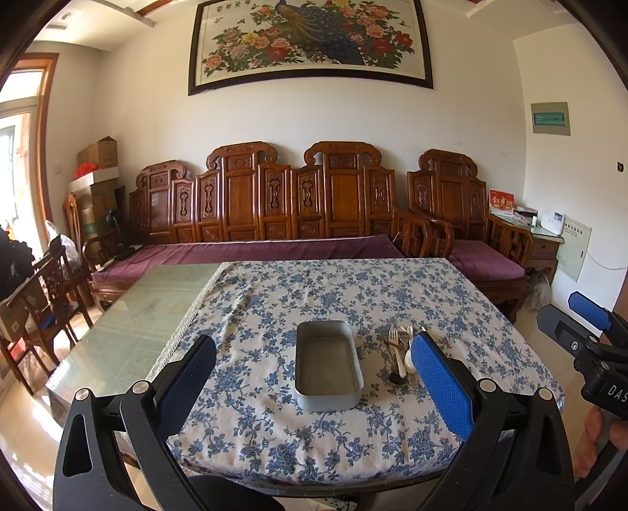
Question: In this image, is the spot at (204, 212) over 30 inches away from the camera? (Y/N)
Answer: Y

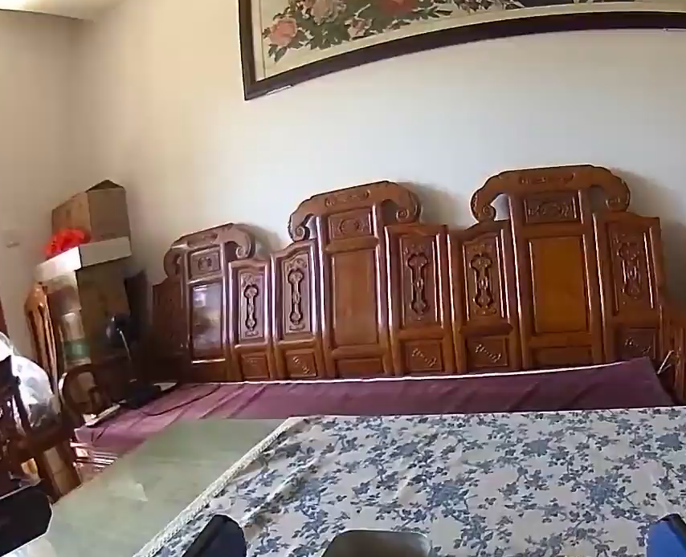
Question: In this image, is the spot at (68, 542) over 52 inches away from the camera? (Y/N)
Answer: N

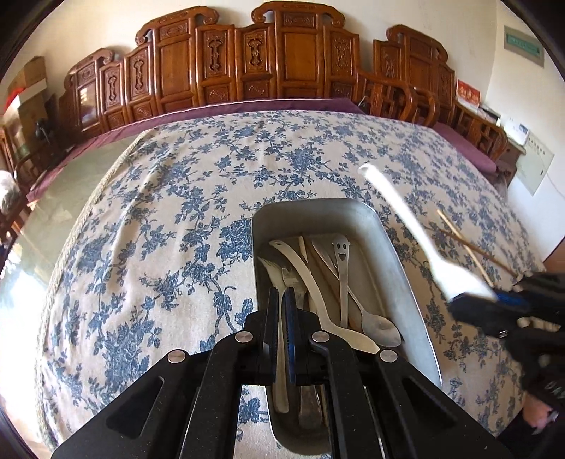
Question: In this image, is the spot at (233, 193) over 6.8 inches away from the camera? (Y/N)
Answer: Y

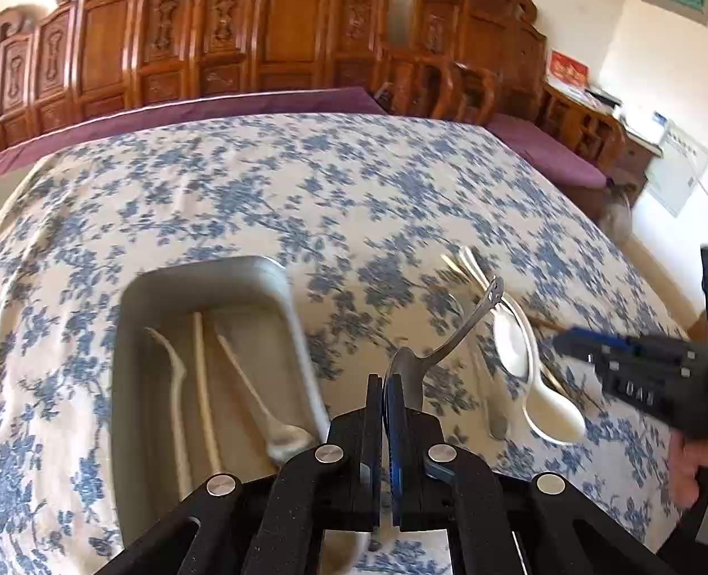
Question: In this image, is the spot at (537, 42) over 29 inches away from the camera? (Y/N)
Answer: Y

